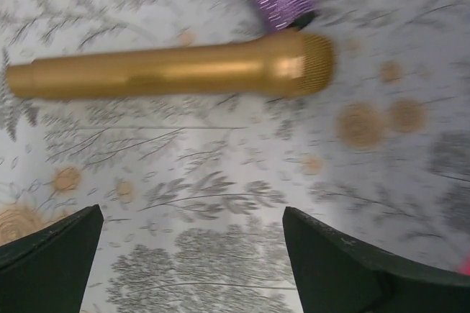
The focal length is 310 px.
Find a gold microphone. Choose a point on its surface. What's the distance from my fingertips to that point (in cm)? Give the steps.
Where the fingertips would meet: pixel (190, 215), depth ≈ 14.9 cm
Gold microphone: pixel (176, 68), depth ≈ 21.5 cm
Forward = object depth - fingertip depth = 21.5 - 14.9 = 6.6 cm
Right of the fingertips ≈ -1.1 cm
Down from the fingertips ≈ -9.4 cm
Total distance = √(forward² + right² + down²) = √(6.6² + (-1.1)² + (-9.4)²) = 11.5 cm
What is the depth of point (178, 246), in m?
0.23
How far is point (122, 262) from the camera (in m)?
0.23
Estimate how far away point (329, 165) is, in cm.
24.2
